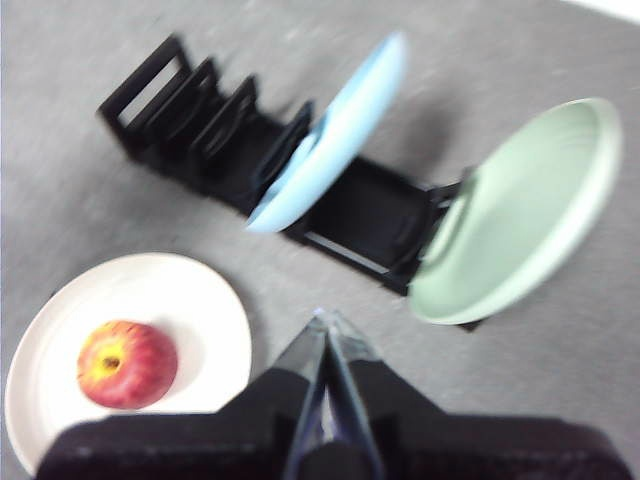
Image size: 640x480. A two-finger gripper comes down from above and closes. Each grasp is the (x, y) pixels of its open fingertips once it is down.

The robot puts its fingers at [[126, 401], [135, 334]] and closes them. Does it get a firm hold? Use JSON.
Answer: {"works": false, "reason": "too_narrow"}

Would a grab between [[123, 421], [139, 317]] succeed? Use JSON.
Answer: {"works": true}

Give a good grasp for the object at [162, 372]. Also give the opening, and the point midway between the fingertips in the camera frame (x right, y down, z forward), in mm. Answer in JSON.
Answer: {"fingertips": [[99, 421], [159, 317]], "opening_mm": 88, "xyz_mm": [-159, 104, 366]}

